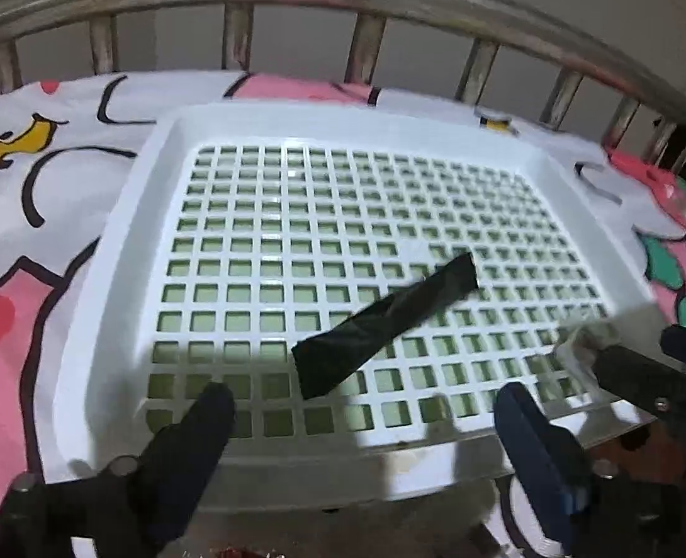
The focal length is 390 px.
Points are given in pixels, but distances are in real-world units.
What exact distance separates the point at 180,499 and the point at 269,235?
0.15 m

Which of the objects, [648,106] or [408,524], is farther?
[648,106]

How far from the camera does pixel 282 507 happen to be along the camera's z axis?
0.319ft

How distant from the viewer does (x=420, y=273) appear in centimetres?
20.4

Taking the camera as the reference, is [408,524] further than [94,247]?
No

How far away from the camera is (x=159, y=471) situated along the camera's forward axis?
7.1 cm

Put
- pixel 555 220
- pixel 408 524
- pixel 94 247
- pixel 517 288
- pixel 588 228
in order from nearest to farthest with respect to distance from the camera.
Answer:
pixel 408 524 < pixel 94 247 < pixel 517 288 < pixel 588 228 < pixel 555 220

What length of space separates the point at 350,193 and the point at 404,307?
100mm

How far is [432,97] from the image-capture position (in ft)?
1.31

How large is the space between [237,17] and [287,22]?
0.05m

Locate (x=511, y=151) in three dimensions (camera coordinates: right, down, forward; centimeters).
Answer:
(14.5, -11.2, 30.2)

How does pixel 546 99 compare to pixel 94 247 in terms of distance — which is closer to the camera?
pixel 94 247

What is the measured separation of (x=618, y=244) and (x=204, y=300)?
0.27 meters

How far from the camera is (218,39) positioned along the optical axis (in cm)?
32.2

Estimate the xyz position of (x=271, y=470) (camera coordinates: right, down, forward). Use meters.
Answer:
(-0.022, 0.056, 0.104)

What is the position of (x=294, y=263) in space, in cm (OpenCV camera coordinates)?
(-2.4, -0.8, 19.3)

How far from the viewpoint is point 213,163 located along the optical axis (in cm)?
24.1

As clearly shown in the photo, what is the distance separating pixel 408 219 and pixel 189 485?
194mm

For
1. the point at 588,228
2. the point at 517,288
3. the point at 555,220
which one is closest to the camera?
the point at 517,288

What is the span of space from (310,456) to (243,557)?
42 millimetres

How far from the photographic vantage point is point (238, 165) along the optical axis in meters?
0.24

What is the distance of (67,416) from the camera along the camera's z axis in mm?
100

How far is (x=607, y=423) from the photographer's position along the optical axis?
12.8 centimetres
